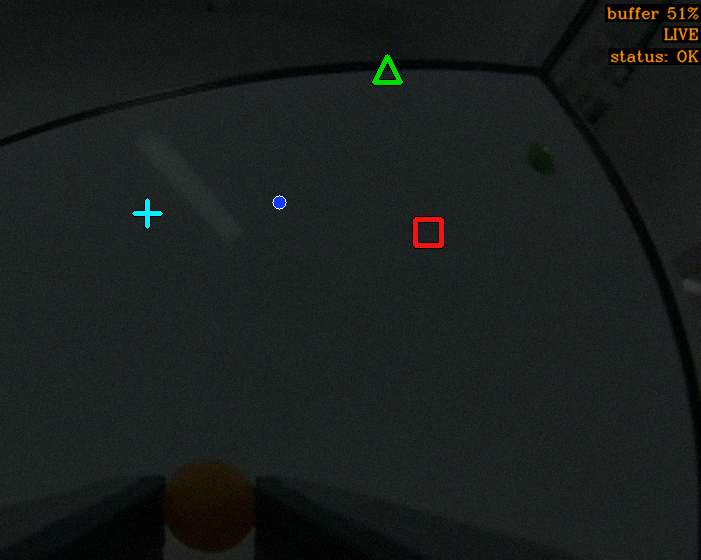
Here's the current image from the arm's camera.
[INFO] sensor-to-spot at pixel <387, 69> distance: 0.397 meters
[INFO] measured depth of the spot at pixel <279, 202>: 0.289 meters
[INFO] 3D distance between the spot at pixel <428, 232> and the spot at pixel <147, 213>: 0.242 meters
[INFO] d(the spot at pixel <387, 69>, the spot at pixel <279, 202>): 0.238 meters
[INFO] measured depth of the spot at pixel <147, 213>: 0.270 meters
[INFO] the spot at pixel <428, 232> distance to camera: 0.291 meters
